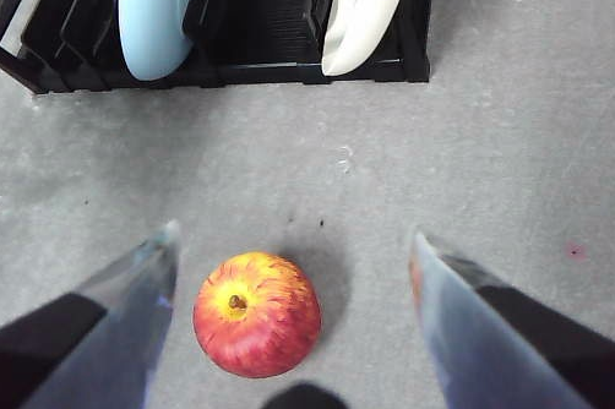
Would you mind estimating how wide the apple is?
0.072 metres.
